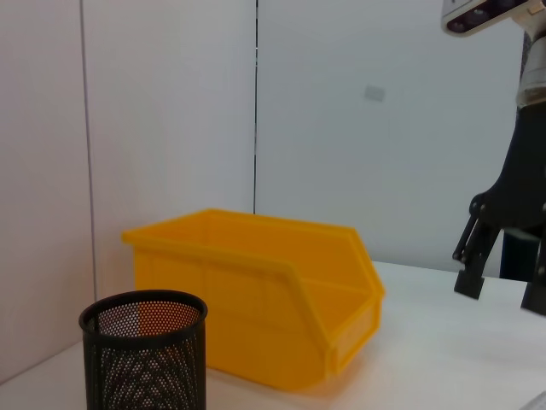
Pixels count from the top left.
- Estimate how far from the lens the spot at pixel (290, 18) is.
a. 55.1 cm
b. 84.5 cm
- b
- Estimate how far from the lens the spot at pixel (281, 123) is.
a. 87.9 cm
b. 42.5 cm
c. 10.0 cm
d. 20.6 cm
- a
- Estimate how far from the lens the spot at pixel (152, 179) is.
a. 118.4 cm
b. 63.2 cm
c. 221.8 cm
- b
